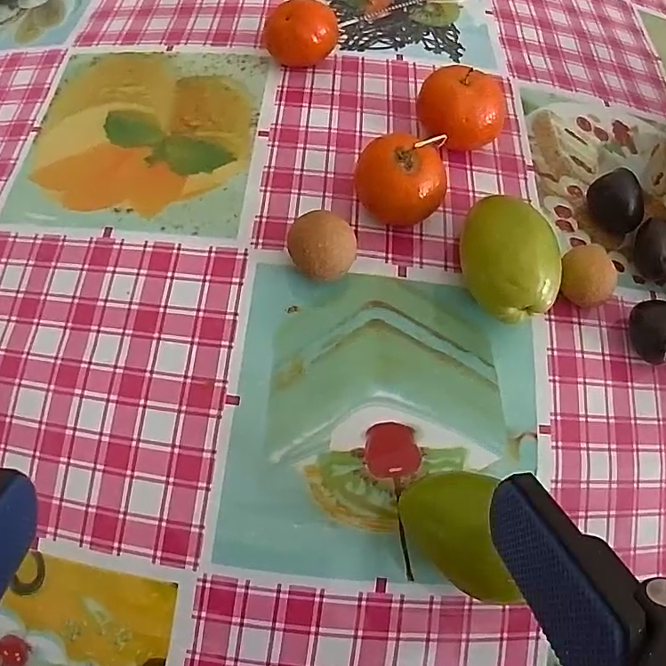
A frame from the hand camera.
Which side of the small round brown fruit seen at (x=321, y=243) is the inner side, facing the green apple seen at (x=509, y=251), in the image, right or left?
Answer:
right
One person says the small round brown fruit seen at (x=321, y=243) is left of the green apple in the camera view; another says right. Which word did the mistaken person use: left or right?
Answer:
right
